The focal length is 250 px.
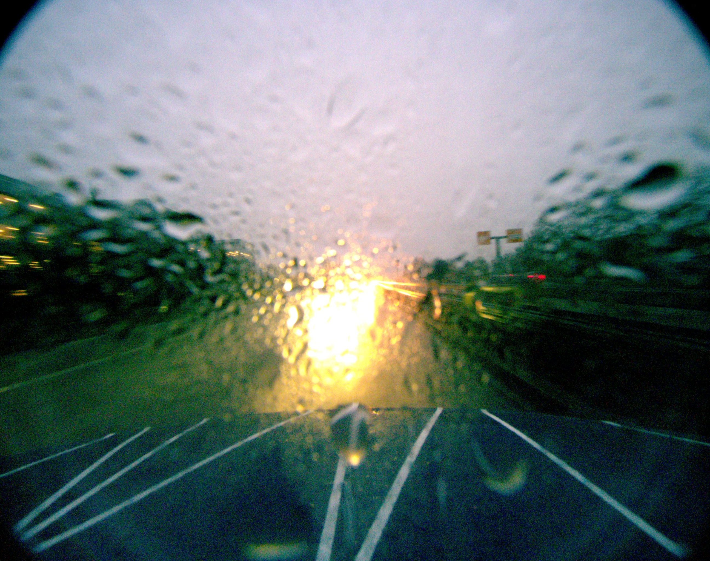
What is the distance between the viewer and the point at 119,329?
34.7 ft

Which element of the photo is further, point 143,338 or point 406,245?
point 406,245

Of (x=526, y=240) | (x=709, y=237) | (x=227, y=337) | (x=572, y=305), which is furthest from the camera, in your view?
(x=526, y=240)

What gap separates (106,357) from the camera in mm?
6276

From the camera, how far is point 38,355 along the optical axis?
6880mm

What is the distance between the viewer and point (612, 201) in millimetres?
29072

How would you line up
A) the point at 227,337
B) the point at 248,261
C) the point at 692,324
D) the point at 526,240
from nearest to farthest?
the point at 692,324 → the point at 227,337 → the point at 526,240 → the point at 248,261

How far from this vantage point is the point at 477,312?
6.70m

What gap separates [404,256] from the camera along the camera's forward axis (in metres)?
24.3

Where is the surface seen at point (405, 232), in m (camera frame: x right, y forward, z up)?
(4.73, 23.97, 4.88)

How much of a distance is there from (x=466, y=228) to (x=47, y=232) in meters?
43.1

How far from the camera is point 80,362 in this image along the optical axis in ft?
19.7

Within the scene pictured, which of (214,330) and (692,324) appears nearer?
(692,324)

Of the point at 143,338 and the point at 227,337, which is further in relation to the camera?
the point at 143,338

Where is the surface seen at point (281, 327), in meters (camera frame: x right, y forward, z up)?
(-2.89, 9.66, -1.71)

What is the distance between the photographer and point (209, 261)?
47946mm

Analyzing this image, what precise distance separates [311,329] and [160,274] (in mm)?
29069

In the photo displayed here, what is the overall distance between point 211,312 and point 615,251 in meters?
40.6

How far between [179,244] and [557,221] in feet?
205

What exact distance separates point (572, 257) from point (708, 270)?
13237 mm

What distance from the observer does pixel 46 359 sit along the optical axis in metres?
6.41

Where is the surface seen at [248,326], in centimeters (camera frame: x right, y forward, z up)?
(-432, 995, -174)

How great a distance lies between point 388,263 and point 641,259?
2613 centimetres
